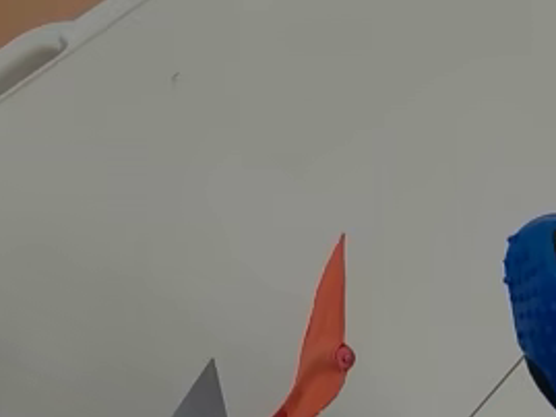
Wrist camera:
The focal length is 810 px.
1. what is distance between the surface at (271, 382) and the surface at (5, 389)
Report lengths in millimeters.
100 millimeters
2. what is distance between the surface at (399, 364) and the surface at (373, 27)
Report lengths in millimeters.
178 millimeters
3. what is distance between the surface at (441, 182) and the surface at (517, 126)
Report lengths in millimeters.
45 millimeters
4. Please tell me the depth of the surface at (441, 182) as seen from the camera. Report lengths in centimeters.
33.7 centimeters
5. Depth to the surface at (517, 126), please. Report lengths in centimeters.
35.2 centimeters
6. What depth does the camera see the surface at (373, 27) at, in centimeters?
39.6 centimeters
